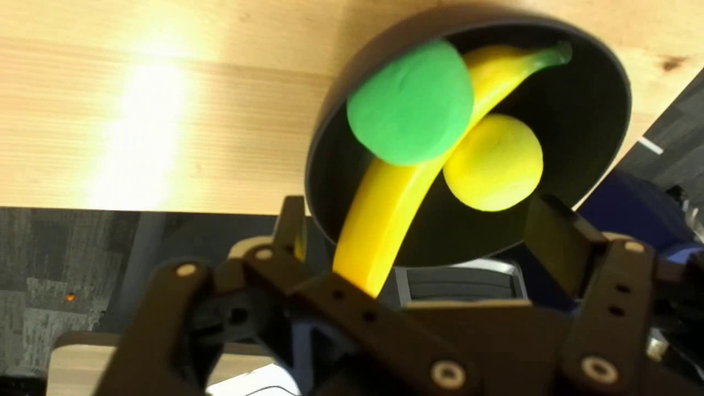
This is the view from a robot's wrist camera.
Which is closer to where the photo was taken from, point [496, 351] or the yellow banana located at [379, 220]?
point [496, 351]
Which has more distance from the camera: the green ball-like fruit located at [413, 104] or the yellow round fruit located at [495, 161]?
yellow round fruit
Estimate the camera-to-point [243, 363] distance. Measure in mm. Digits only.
773
